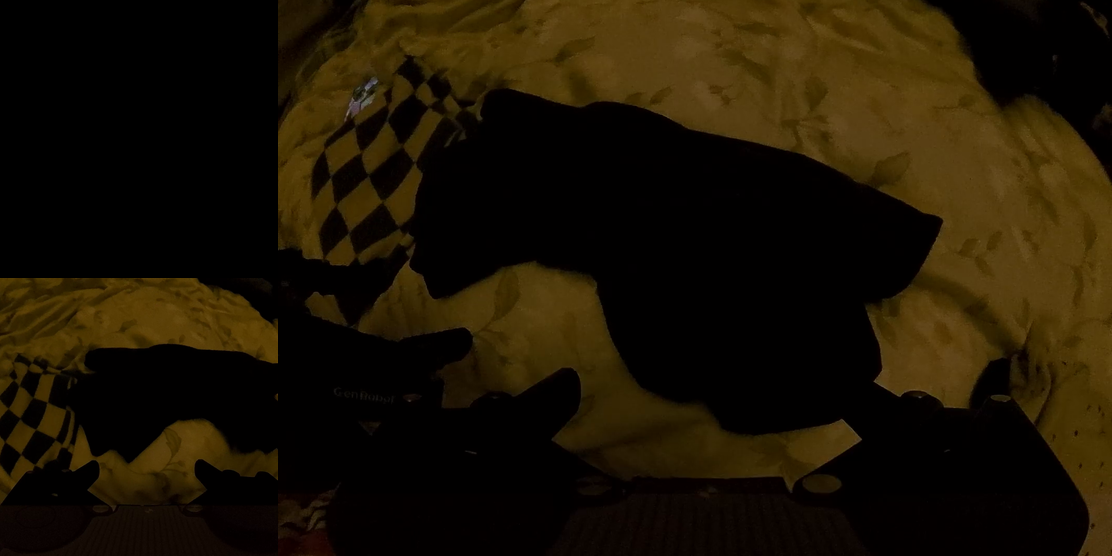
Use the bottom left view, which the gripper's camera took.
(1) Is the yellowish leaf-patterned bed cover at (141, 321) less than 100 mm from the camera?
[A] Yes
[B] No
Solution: B
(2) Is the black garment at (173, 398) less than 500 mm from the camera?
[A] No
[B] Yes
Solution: B
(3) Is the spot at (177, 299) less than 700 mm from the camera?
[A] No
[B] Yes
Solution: B
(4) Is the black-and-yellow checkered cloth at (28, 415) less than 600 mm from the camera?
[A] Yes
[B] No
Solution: A
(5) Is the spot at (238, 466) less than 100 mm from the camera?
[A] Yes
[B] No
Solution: B
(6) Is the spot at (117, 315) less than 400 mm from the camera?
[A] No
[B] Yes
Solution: B
